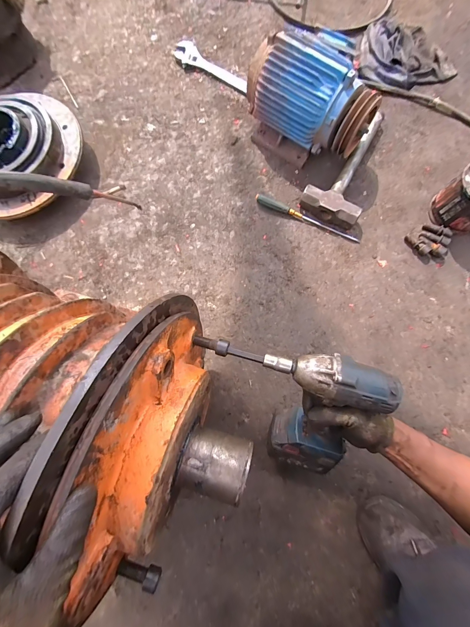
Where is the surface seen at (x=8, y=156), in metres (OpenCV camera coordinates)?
(-0.495, -0.343, 0.570)

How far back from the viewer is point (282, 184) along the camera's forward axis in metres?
0.653

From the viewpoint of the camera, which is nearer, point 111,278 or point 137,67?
point 111,278

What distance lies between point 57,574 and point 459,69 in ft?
3.983

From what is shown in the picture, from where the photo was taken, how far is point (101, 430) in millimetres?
200

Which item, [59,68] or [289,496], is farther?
[59,68]

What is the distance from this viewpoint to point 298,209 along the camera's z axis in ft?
2.087

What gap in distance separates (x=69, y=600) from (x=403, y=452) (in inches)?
15.84

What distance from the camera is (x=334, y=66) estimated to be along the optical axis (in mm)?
506

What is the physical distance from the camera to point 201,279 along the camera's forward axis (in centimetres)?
60.9

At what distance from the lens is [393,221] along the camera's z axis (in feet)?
2.023

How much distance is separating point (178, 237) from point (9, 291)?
37.6 cm

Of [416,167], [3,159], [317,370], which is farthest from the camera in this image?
[416,167]

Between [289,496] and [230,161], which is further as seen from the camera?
[230,161]

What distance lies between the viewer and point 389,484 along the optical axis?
0.498 m

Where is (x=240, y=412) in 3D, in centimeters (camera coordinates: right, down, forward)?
(1.2, 20.6, 54.1)

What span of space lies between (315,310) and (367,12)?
902 mm

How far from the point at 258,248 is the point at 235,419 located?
38.4cm

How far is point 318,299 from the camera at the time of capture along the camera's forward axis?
1.928 ft

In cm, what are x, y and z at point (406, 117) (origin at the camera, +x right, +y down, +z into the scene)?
(44.3, -50.8, 67.6)

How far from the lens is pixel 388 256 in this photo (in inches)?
23.73

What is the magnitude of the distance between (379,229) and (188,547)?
2.562 feet

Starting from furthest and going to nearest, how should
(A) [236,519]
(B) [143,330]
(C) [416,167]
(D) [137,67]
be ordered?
(D) [137,67], (C) [416,167], (A) [236,519], (B) [143,330]
